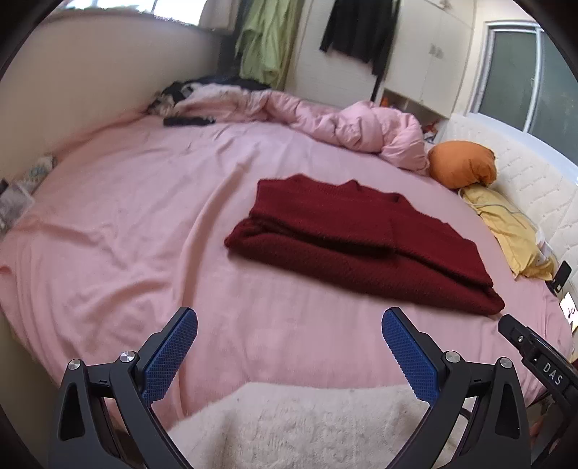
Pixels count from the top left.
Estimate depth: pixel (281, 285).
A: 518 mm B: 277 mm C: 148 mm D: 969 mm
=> B: 277 mm
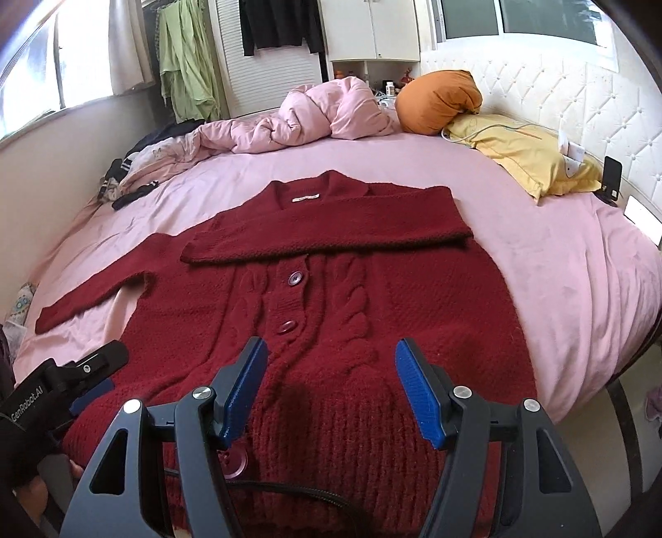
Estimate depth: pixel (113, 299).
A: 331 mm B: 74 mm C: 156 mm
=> A: 331 mm
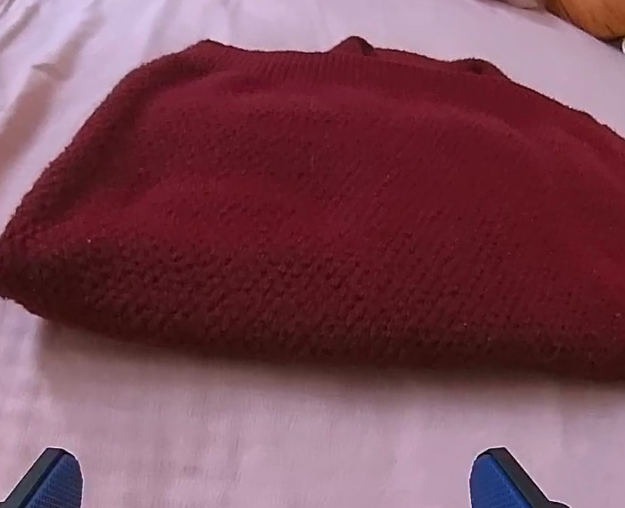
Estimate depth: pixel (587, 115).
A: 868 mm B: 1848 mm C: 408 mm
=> C: 408 mm
